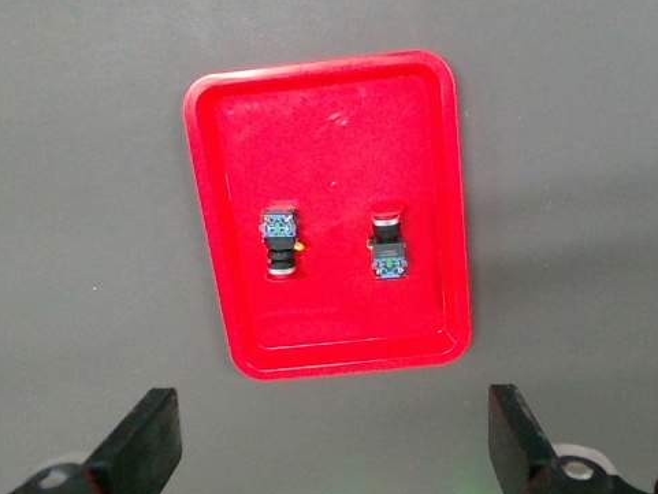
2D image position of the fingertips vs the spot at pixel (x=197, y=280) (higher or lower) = lower
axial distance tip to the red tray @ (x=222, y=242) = 16.0 in
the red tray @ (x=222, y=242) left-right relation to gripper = left
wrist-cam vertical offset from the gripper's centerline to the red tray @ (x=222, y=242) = up by 0.1 in
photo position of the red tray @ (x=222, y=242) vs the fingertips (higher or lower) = higher
